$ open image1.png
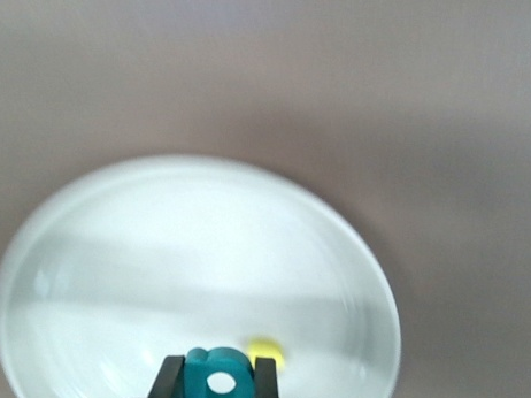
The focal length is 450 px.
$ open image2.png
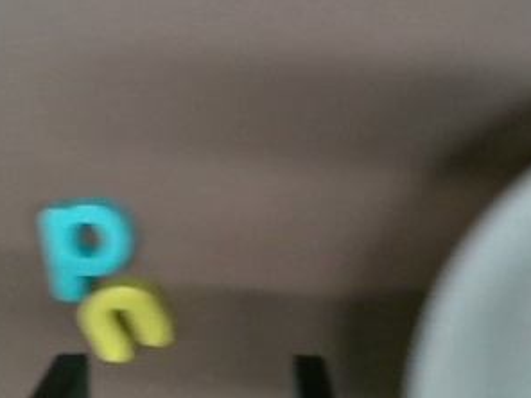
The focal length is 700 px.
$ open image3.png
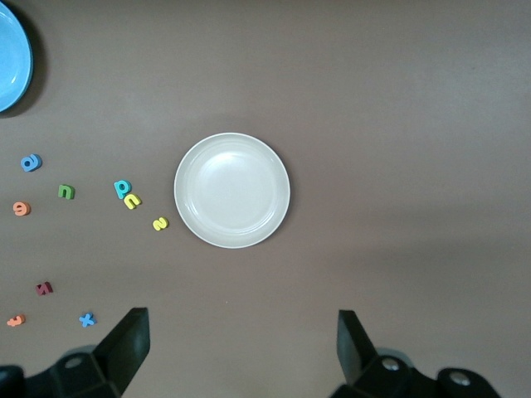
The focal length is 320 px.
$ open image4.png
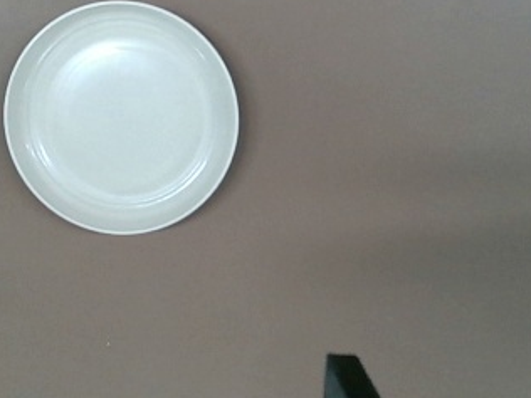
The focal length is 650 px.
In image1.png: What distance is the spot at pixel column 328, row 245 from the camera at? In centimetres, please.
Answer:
That's 21 centimeters.
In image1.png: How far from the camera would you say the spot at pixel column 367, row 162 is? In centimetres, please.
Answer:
It's about 21 centimeters away.
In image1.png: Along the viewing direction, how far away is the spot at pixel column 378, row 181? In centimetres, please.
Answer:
Roughly 21 centimeters.
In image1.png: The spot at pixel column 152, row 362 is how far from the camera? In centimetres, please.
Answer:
Approximately 24 centimeters.
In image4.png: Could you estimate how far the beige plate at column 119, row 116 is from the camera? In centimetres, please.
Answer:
I'd estimate 55 centimeters.
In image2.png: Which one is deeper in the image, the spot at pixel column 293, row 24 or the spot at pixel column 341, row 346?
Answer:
It's the spot at pixel column 341, row 346.
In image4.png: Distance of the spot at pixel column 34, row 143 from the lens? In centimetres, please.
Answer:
Around 55 centimeters.
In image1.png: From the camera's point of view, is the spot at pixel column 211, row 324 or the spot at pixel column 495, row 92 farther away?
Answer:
The spot at pixel column 211, row 324 is further.
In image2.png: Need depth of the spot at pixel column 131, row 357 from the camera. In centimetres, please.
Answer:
24 centimeters from the camera.
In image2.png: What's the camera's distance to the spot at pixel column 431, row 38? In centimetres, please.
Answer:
Its depth is about 21 centimeters.
